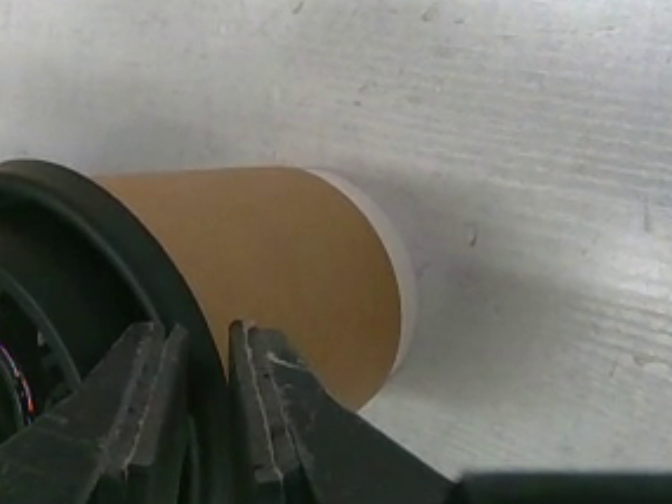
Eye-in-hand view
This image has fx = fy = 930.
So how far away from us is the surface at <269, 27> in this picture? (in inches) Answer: about 9.3 inches
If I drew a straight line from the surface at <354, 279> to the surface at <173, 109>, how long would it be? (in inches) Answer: about 3.7 inches
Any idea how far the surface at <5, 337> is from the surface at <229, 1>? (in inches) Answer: about 4.8 inches
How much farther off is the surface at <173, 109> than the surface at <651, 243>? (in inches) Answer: about 2.7 inches
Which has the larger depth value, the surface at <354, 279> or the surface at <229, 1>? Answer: the surface at <229, 1>
